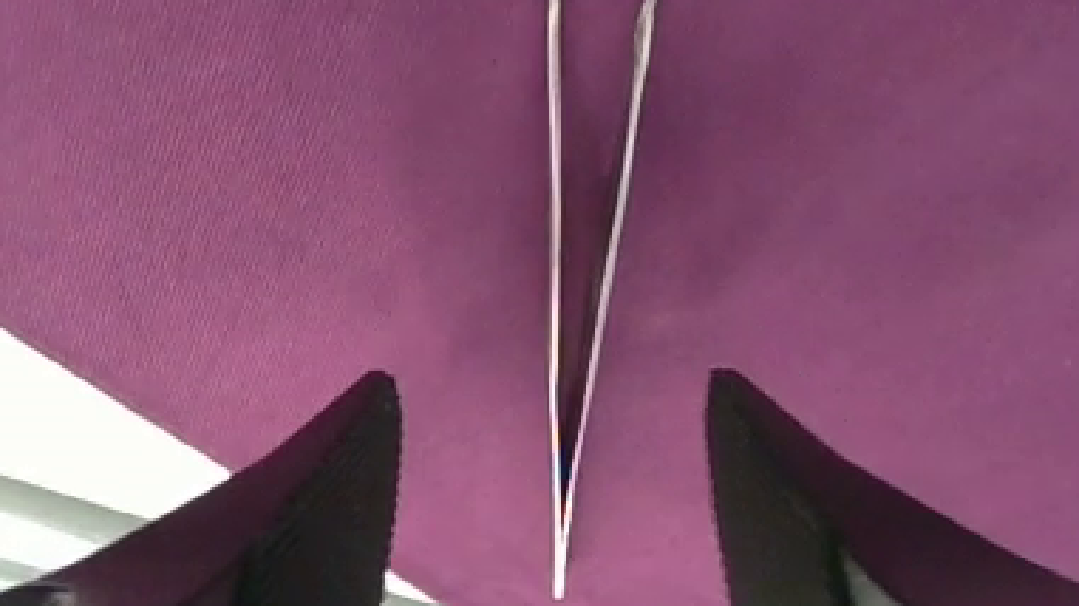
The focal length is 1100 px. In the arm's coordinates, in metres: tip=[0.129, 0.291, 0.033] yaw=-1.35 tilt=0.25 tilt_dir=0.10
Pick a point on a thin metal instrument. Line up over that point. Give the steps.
Thin metal instrument: at (567, 383)
Going straight down, the gripper lands at: (549, 315)
Offset right in the image ≈ 0.002 m
Offset up in the image ≈ -0.014 m
Image right, in the arm's axes = (cos(yaw), sin(yaw)) = (cos(-1.35), sin(-1.35)) = (0.219, -0.976)
Image up, in the arm's axes = (-sin(yaw), cos(yaw)) = (0.976, 0.219)
Move = offset right × image right + offset up × image up = 0.002 × (0.219, -0.976) + (-0.014) × (0.976, 0.219) = (-0.013, -0.005) m
Goal = tip + move = (0.129, 0.291) + (-0.013, -0.005) = (0.116, 0.286) m
Length of the move = √((-0.013)² + (-0.005)²) = 0.014 m
Already lined up (within 0.02 m)? 0.014 < 0.02, so yes
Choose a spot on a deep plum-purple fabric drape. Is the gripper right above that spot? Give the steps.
Deep plum-purple fabric drape: at (1060, 171)
Going straight down, the gripper lands at: (549, 315)
Offset right in the image ≈ 0.070 m
Offset up in the image ≈ 0.023 m
Image right, in the arm's axes = (cos(yaw), sin(yaw)) = (cos(-1.35), sin(-1.35)) = (0.219, -0.976)
Image up, in the arm's axes = (-sin(yaw), cos(yaw)) = (0.976, 0.219)
Move = offset right × image right + offset up × image up = 0.070 × (0.219, -0.976) + 0.023 × (0.976, 0.219) = (0.038, -0.063) m
Goal = tip + move = (0.129, 0.291) + (0.038, -0.063) = (0.167, 0.228) m
Length of the move = √(0.038² + (-0.063)²) = 0.074 m
Lined up (within 0.02 m)? 0.074 ≥ 0.02, so no
